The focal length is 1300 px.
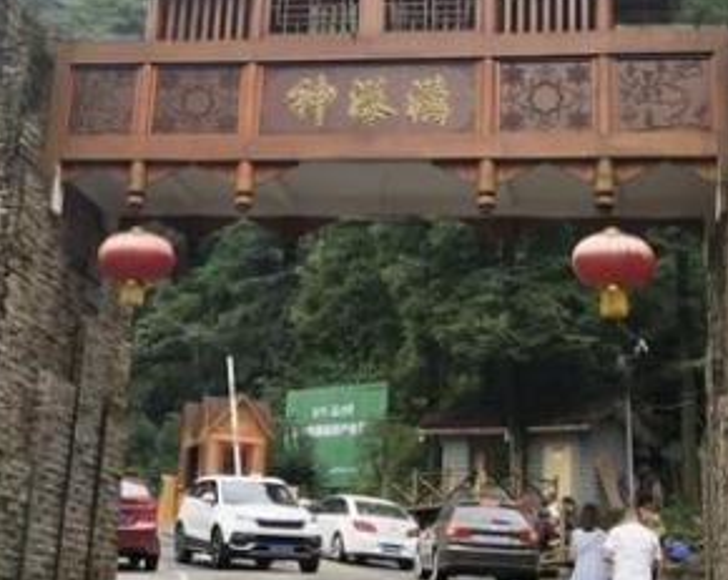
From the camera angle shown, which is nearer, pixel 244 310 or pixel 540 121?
pixel 540 121

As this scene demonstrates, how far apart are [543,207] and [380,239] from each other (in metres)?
24.0

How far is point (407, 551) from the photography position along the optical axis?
25775mm

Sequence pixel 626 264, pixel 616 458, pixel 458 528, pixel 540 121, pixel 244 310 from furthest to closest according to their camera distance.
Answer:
pixel 244 310
pixel 616 458
pixel 458 528
pixel 540 121
pixel 626 264

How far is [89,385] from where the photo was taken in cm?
1401

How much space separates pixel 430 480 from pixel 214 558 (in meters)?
12.2

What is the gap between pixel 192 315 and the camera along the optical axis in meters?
48.8

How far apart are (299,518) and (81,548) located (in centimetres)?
933

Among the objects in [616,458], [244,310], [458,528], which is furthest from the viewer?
[244,310]

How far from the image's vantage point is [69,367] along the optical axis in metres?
13.6

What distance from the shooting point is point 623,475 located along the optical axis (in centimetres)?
3120

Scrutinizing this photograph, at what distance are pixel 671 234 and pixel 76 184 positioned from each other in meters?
20.9

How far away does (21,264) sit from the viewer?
1228 cm

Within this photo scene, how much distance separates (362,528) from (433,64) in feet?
48.9

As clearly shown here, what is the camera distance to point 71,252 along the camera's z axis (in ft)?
44.5

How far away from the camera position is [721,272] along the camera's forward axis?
13145 millimetres

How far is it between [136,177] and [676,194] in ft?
17.8

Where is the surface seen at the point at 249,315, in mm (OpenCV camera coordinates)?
(-4120, 889, 46977)

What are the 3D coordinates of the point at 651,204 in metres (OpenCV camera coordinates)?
(3.00, -0.90, 13.84)

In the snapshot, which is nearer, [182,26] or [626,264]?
[626,264]

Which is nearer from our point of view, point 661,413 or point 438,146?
point 438,146

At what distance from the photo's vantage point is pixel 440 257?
112 ft

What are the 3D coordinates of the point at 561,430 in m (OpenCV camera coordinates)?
(4.74, 3.36, 32.24)
